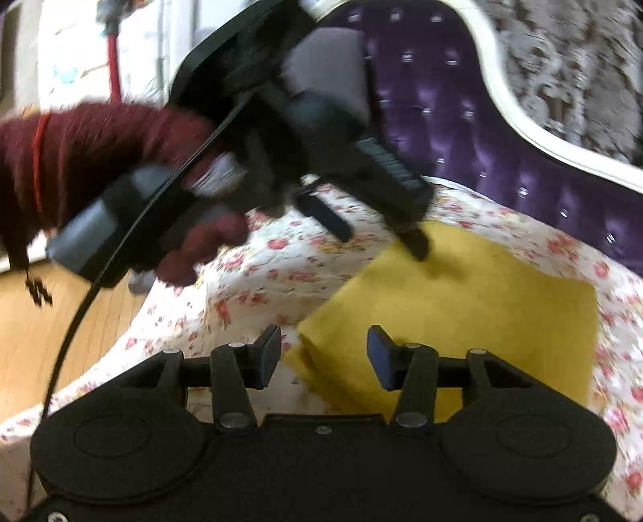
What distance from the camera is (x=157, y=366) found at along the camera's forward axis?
0.248ft

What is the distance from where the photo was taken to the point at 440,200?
18.22 inches

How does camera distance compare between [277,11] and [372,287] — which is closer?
[277,11]

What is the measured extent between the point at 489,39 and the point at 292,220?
1.811ft

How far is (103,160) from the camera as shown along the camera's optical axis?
0.095 m

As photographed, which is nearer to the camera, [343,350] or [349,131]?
[349,131]

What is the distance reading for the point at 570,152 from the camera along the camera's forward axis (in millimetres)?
358

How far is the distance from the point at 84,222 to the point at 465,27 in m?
0.707

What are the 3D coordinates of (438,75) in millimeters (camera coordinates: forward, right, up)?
(497, 234, 385)

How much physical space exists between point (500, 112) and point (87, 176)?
0.627 m

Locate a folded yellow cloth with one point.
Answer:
(474, 304)

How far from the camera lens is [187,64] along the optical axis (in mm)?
86

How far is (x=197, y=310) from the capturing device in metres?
0.327

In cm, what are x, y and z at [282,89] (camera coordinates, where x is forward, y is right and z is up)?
(10.4, -1.7, 6.9)

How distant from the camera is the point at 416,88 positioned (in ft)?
1.750

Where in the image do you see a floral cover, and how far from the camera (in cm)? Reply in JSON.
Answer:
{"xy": [257, 281], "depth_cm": 26.9}

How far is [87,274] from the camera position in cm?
9.8

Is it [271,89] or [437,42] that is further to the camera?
[437,42]

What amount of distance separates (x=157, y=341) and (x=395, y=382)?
32.1 centimetres
